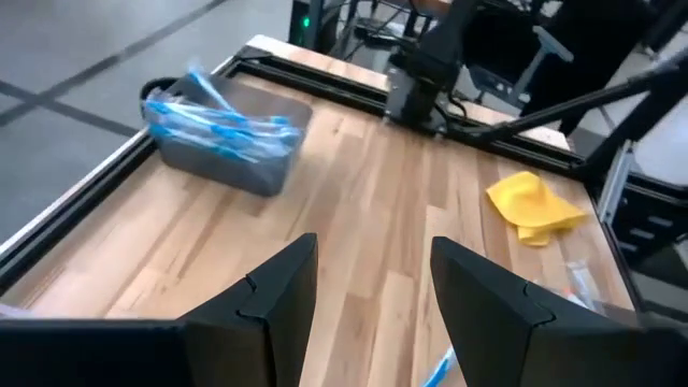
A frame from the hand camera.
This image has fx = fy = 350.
Q: Advance the TCP 30 cm along its approach direction: would it remain short of the blue-accented toothbrushes near (220, 122)? Return a boolean.
A: true
Q: does the gripper need to shift right to line up with the blue-accented toothbrushes near (220, 122)
Return a boolean.
A: false
